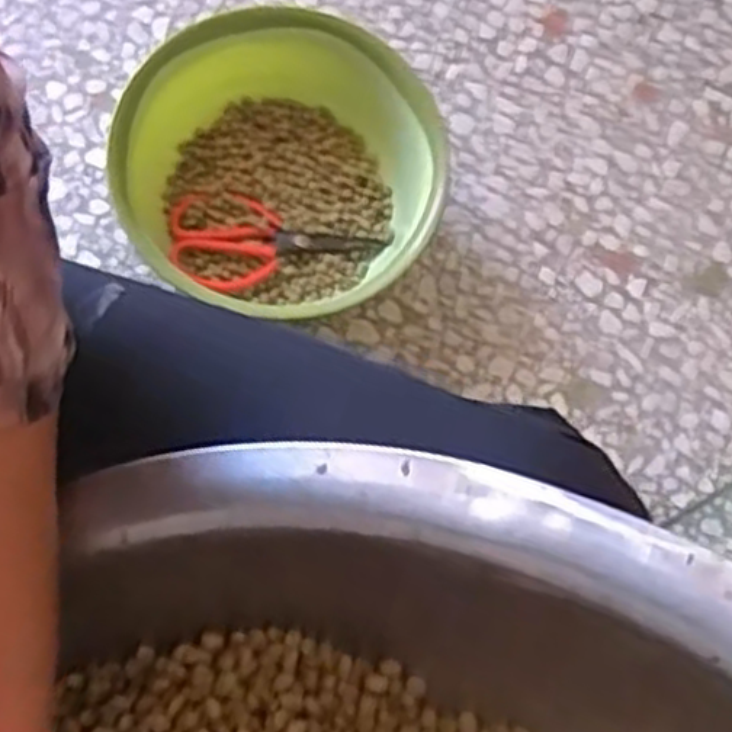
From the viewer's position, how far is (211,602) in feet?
1.407

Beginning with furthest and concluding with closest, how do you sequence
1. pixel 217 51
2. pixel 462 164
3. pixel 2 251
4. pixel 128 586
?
pixel 462 164, pixel 217 51, pixel 128 586, pixel 2 251

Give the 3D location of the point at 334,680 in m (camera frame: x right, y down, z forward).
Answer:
(-0.014, 0.129, 0.432)

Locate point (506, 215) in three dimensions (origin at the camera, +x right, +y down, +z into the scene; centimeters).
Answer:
(12.3, -13.5, 92.8)

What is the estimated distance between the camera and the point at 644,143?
96.5cm

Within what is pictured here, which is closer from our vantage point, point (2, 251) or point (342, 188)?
point (2, 251)

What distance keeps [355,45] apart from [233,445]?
0.530m

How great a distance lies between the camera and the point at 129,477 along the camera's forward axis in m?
0.396

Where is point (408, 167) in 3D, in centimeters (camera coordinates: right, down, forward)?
(3.4, -16.4, 84.9)

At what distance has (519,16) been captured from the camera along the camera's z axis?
0.989 m

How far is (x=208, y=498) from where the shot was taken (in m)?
0.389

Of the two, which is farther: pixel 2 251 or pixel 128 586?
pixel 128 586

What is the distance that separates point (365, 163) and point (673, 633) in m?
0.627

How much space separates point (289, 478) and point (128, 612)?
10.5 centimetres

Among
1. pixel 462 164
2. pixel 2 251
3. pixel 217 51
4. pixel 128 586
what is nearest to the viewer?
pixel 2 251

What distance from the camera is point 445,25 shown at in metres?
0.974

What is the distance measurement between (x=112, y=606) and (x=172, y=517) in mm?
63

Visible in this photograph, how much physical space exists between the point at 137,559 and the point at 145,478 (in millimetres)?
36

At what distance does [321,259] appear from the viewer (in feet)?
2.847

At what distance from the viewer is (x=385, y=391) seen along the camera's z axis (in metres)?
0.442

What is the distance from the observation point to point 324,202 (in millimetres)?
879

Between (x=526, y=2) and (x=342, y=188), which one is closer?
(x=342, y=188)

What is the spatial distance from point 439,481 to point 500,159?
627mm
